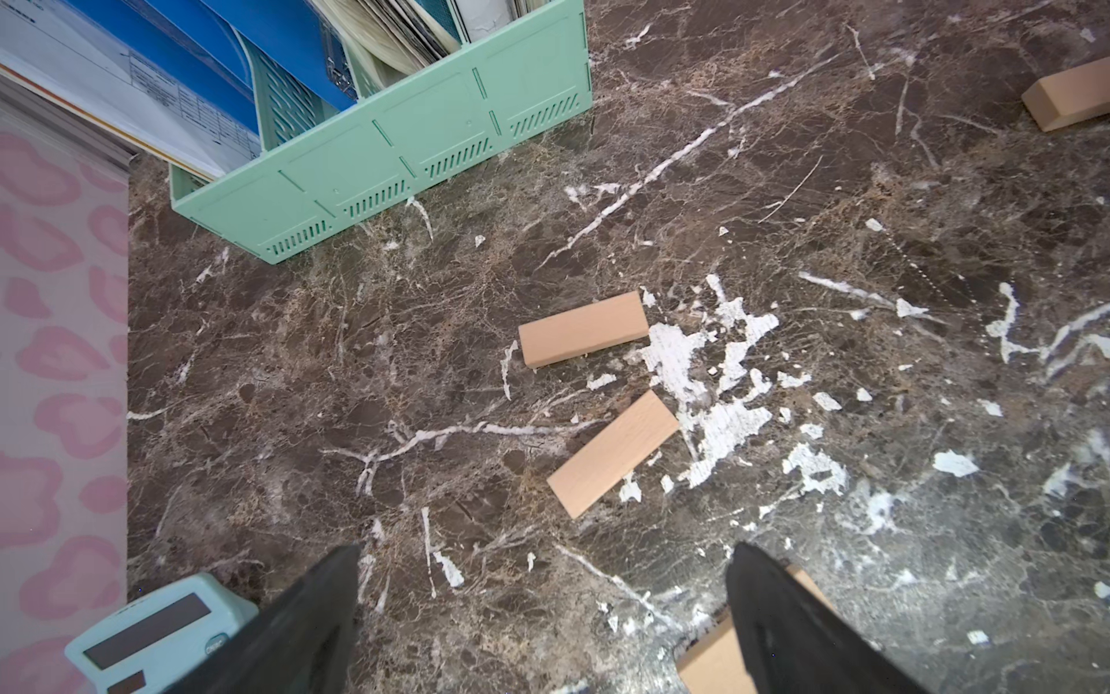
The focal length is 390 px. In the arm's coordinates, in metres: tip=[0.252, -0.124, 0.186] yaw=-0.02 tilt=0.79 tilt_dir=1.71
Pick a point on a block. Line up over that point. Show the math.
Block: pixel (637, 432)
Going straight down, the gripper lands at: (585, 513)
Error right in the image ~ 0.036 m
Error up in the image ~ 0.046 m
Image right, in the arm's axes = (cos(yaw), sin(yaw)) = (cos(-0.02), sin(-0.02)) = (1.000, -0.020)
Image up, in the arm's axes = (-sin(yaw), cos(yaw)) = (0.020, 1.000)
Move = error right * image right + error up * image up = 0.036 * (1.000, -0.020) + 0.046 * (0.020, 1.000) = (0.037, 0.045) m
Goal = tip + move = (0.252, -0.124) + (0.037, 0.045) = (0.289, -0.079) m
Length of the move = sqrt(0.037**2 + 0.045**2) = 0.058 m
Lined up already (within 0.02 m)? 0.058 >= 0.02, so no
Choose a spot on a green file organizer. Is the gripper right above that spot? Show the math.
Green file organizer: pixel (337, 167)
Going straight down, the gripper lands at: (585, 513)
Error right in the image ~ -0.179 m
Error up in the image ~ 0.236 m
Image right, in the arm's axes = (cos(yaw), sin(yaw)) = (cos(-0.02), sin(-0.02)) = (1.000, -0.020)
Image up, in the arm's axes = (-sin(yaw), cos(yaw)) = (0.020, 1.000)
Move = error right * image right + error up * image up = -0.179 * (1.000, -0.020) + 0.236 * (0.020, 1.000) = (-0.174, 0.240) m
Goal = tip + move = (0.252, -0.124) + (-0.174, 0.240) = (0.078, 0.116) m
Length of the move = sqrt((-0.174)**2 + 0.240**2) = 0.296 m
Lined up (within 0.02 m)? 0.296 >= 0.02, so no
